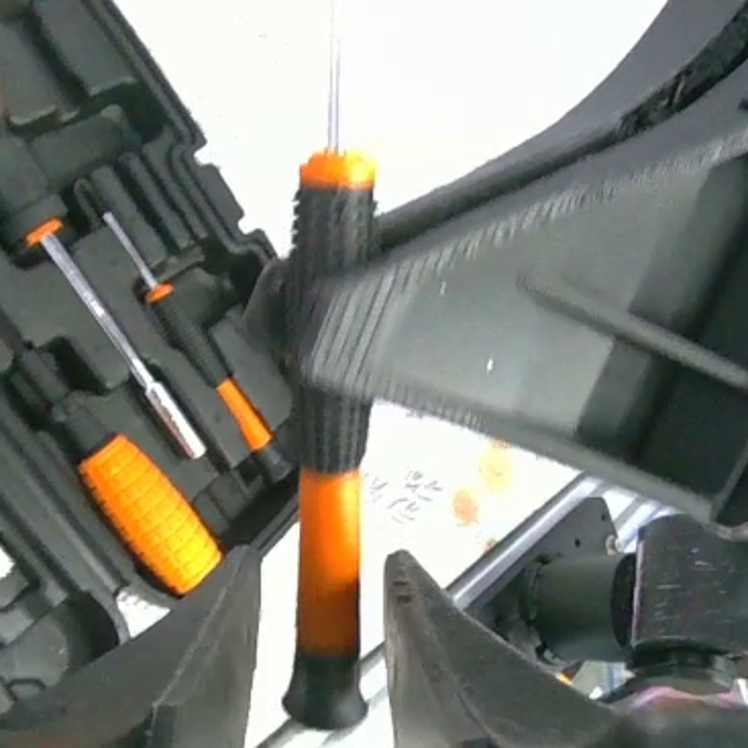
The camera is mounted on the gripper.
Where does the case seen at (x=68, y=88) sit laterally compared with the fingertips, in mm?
101 mm left
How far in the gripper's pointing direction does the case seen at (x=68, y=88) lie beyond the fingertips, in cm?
23.0 cm
